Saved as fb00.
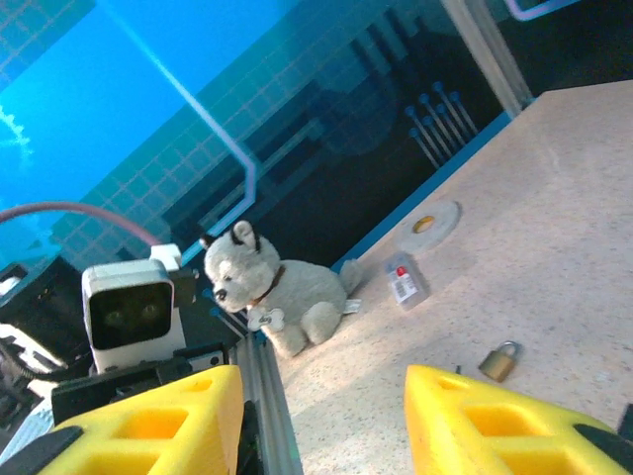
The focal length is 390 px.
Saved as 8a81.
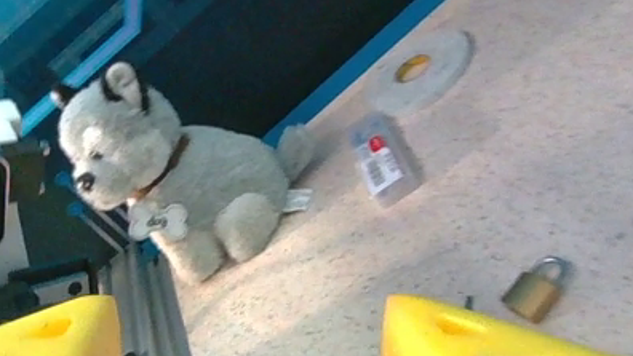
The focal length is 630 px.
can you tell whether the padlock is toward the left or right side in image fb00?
Right
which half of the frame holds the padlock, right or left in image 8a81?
Right
